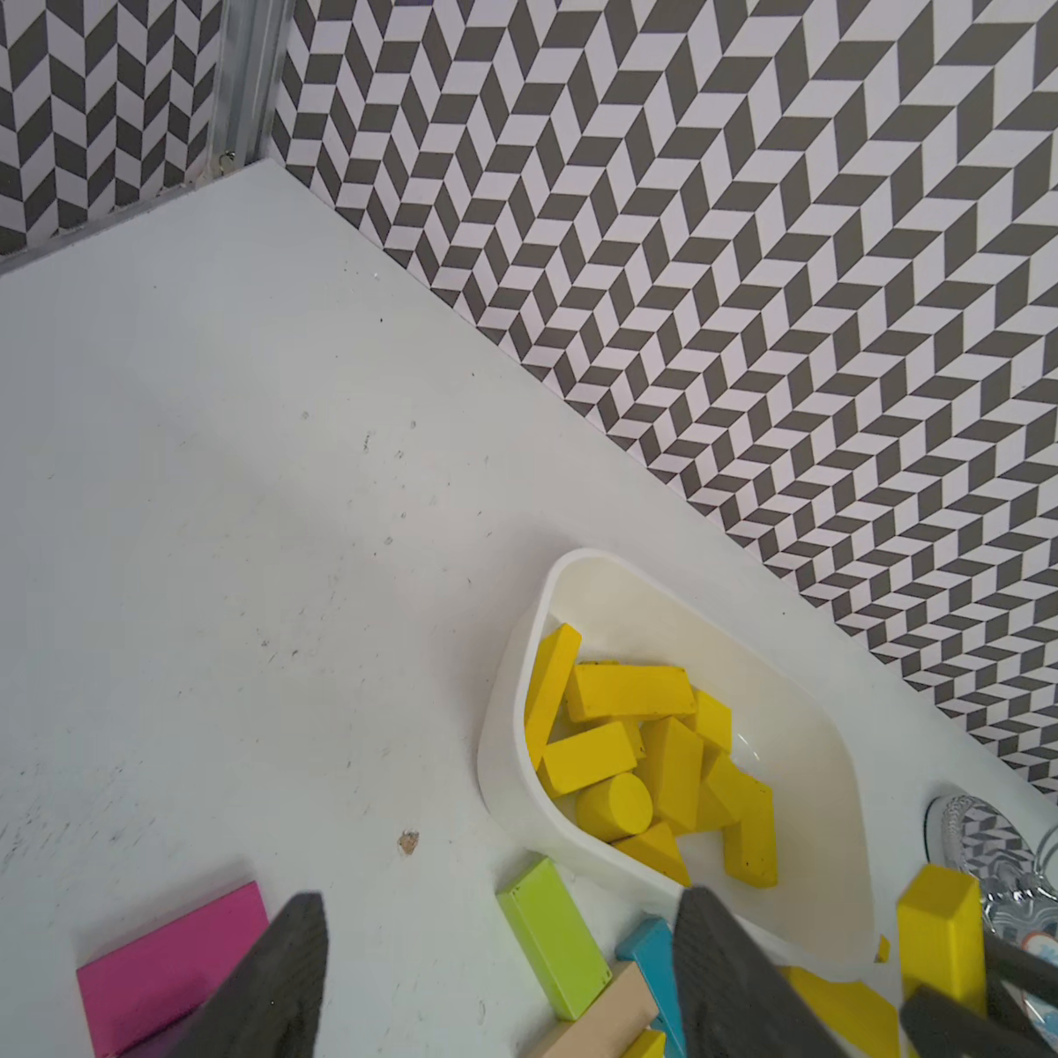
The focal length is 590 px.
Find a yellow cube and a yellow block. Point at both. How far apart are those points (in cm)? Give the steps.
Yellow cube: at (748, 839), depth ≈ 37.6 cm
Yellow block: at (942, 938), depth ≈ 17.8 cm
Gap across the image ≈ 6.7 cm
Depth gap = 37.6 - 17.8 = 19.8 cm
Straight-line distance = sqrt(gap across the image^2 + depth gap^2) = sqrt(6.7^2 + 19.8^2) = 20.9 cm
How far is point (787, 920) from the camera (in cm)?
36.2
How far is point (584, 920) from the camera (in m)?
0.304
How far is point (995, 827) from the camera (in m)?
0.525
